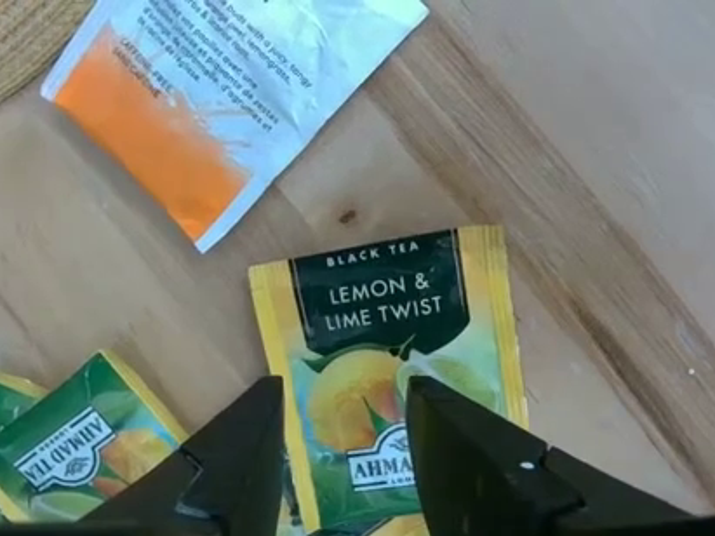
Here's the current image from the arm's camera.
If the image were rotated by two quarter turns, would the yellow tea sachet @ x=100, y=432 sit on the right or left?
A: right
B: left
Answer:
A
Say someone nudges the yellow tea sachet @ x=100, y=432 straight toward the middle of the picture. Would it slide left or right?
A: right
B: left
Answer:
A
